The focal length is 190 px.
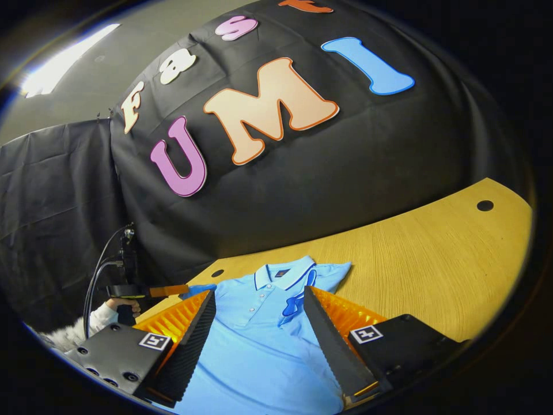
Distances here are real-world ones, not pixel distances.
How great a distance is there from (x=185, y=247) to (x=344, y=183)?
2.330 ft

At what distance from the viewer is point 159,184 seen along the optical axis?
0.668 m

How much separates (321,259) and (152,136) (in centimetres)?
80.2

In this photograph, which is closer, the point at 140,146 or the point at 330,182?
the point at 330,182

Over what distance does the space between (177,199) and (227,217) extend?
0.238 meters

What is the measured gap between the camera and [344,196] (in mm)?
498

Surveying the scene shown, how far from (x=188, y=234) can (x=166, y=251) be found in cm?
19.6

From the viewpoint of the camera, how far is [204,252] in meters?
0.725

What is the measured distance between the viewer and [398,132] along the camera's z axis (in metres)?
0.375

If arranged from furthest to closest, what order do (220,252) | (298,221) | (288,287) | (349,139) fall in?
(220,252) → (298,221) → (349,139) → (288,287)

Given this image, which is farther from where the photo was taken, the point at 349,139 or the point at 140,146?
the point at 140,146

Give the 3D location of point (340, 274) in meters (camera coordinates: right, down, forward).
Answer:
(0.123, 0.140, 0.309)

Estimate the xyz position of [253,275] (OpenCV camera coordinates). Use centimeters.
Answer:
(-6.2, 21.5, 48.1)

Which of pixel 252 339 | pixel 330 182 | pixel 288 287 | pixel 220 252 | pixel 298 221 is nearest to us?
pixel 252 339

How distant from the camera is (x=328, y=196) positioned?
514 millimetres

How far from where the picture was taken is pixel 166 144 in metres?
0.587

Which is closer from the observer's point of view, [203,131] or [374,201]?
[374,201]

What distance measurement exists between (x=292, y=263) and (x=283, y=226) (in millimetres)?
158

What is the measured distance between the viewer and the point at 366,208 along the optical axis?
487 millimetres

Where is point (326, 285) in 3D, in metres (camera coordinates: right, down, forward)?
(0.093, 0.156, 0.295)

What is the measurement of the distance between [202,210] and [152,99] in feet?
2.038

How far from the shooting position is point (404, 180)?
0.415 m

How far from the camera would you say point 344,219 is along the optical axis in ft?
1.713
